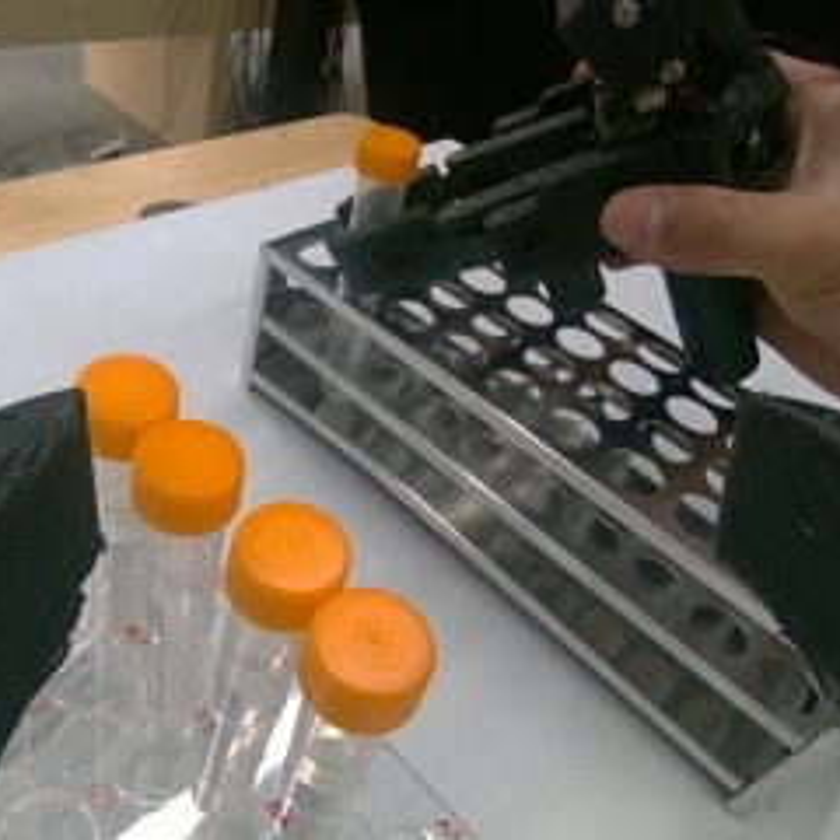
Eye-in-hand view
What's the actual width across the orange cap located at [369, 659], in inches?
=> Best guess: 0.8 inches.
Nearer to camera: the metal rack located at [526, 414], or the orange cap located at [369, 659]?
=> That's the orange cap.
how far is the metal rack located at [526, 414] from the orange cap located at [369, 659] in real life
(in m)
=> I'd say 0.146 meters.
